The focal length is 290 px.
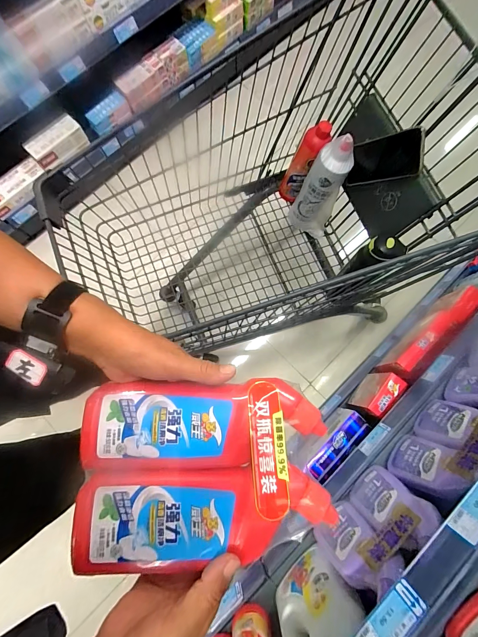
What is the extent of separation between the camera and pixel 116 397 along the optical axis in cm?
30.5

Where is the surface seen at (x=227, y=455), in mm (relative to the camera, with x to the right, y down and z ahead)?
(-11, 133, 287)

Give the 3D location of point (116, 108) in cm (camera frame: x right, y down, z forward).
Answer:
(-46.1, -78.9, 110.8)

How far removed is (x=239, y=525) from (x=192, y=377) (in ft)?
0.460

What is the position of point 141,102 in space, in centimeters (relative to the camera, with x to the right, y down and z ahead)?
(-39.2, -86.9, 118.4)

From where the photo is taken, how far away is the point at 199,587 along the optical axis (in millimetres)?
238

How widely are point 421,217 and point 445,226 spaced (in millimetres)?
44

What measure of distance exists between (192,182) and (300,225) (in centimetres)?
30.9

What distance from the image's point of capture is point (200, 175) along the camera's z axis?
69.5 cm

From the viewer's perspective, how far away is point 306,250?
818mm

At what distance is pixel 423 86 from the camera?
1.653 feet

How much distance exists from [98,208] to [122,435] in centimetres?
52.3

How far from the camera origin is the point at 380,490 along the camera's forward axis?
54.8 centimetres

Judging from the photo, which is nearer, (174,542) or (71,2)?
(174,542)

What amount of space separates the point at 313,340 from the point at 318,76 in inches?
33.67

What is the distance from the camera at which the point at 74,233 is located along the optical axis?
57.9 centimetres

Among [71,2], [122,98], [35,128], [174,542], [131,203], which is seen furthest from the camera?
[122,98]

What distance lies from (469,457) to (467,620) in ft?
0.768

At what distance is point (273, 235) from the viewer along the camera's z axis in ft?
2.695

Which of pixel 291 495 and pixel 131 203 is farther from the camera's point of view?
pixel 131 203

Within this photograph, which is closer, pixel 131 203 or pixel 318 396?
pixel 131 203

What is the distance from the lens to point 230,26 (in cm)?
124.9

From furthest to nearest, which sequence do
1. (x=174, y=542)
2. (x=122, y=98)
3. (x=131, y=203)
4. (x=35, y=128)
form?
(x=122, y=98) → (x=35, y=128) → (x=131, y=203) → (x=174, y=542)
